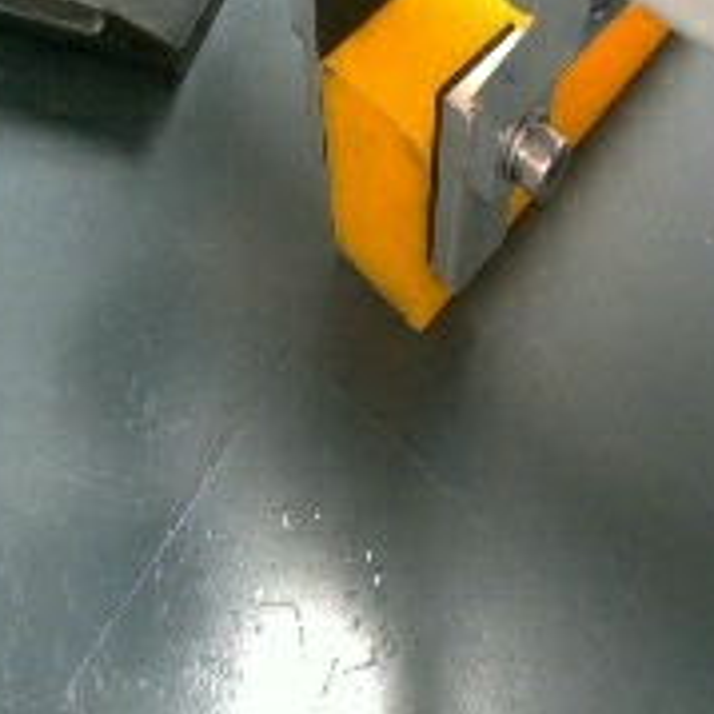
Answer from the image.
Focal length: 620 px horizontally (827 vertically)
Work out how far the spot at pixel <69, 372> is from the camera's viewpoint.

16.1 cm

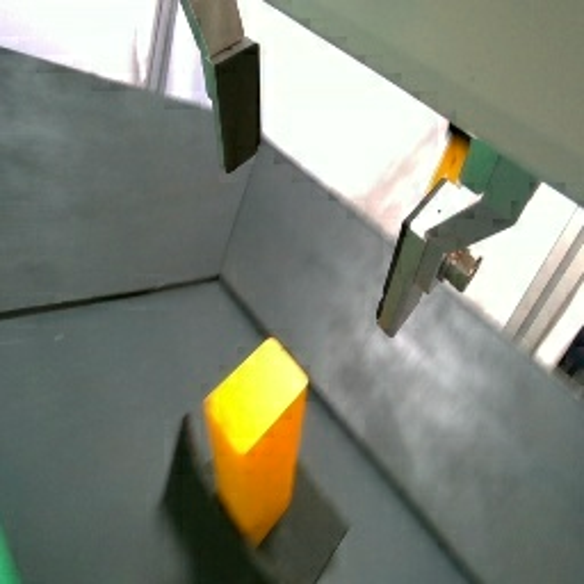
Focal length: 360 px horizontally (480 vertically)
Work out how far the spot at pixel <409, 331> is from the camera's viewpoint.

47.4 cm

